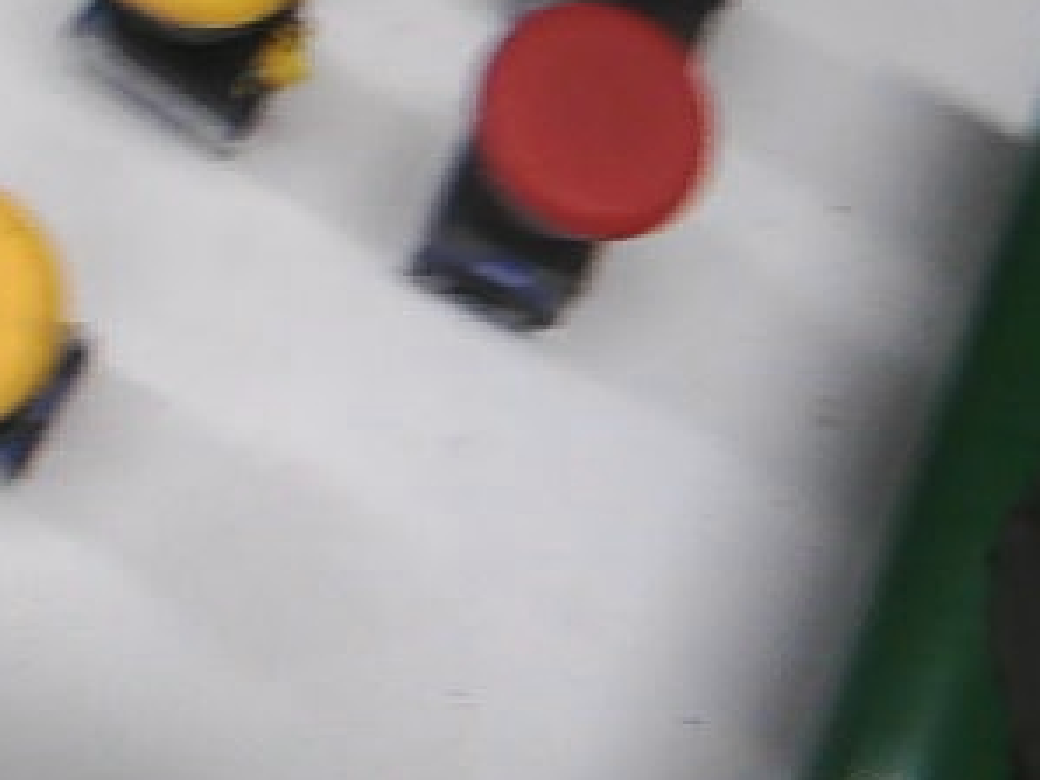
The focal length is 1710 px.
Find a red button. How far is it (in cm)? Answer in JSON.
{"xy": [593, 124], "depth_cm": 26.2}
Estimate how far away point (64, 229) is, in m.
0.32
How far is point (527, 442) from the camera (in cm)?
32.2
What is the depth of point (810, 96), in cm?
35.0
